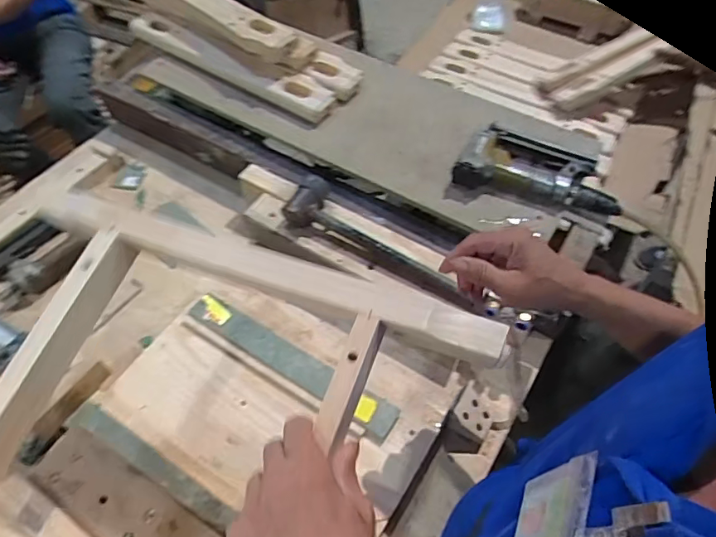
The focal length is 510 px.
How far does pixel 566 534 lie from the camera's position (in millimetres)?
270

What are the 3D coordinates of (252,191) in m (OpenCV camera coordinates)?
(-0.190, -0.138, 0.926)

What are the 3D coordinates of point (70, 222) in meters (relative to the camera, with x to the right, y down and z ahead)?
(-0.537, -0.086, 0.958)

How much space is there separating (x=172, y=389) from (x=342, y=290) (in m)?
0.431

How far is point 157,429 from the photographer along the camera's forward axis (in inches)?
27.60

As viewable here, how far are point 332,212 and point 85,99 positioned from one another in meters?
1.169

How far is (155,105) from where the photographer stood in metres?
1.003

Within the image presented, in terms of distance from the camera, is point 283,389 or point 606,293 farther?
point 283,389

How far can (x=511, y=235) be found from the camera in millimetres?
534

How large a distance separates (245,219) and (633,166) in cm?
87.1

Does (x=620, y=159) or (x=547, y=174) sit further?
(x=620, y=159)

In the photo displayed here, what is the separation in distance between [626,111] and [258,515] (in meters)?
1.235

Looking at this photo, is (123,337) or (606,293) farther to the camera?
(123,337)

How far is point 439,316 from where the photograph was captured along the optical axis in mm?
419

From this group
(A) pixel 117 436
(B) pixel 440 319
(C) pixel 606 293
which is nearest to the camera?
(B) pixel 440 319

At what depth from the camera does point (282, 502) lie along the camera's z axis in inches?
13.22

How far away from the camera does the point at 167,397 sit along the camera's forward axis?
739 mm

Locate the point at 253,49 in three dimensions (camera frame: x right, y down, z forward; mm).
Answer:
(-191, -399, 934)

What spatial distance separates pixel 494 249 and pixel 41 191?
0.862 m

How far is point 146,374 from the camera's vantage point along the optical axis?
757mm

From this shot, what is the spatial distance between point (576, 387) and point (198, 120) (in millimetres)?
1152

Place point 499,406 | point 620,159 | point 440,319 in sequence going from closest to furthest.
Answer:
point 440,319 → point 499,406 → point 620,159

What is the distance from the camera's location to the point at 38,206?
94.7cm
